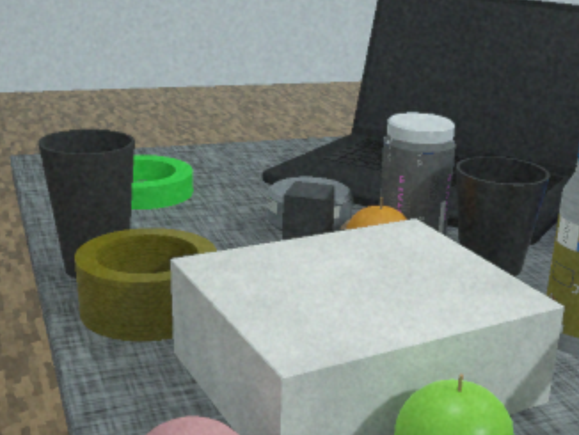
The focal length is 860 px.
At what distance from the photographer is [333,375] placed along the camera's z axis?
18.58 inches

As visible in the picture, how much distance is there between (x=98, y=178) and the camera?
2.297 feet

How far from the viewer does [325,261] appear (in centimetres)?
60.0

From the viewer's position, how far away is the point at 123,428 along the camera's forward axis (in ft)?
1.768

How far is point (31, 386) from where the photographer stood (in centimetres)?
211.7

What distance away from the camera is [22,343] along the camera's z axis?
90.94 inches

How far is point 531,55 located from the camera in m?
1.035

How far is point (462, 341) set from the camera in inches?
20.07

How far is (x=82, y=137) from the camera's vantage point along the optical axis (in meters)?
0.755
